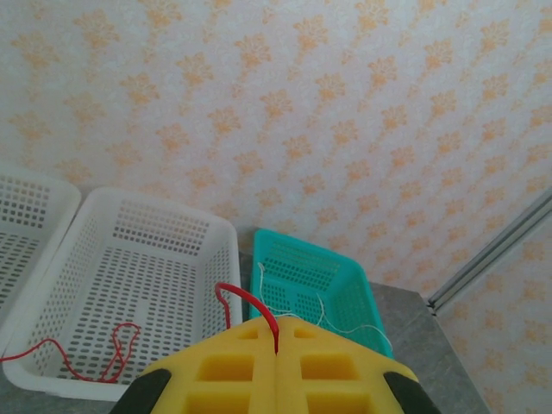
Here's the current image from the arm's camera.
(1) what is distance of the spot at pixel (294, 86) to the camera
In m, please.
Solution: That's 0.565 meters.
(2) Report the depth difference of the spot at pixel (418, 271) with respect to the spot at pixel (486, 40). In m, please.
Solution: by 0.364 meters
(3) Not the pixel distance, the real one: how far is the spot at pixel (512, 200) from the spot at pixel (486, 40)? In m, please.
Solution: Approximately 0.417 meters.
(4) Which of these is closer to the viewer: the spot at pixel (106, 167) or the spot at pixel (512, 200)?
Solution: The spot at pixel (106, 167), I think.
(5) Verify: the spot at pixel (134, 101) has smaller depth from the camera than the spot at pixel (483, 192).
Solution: yep
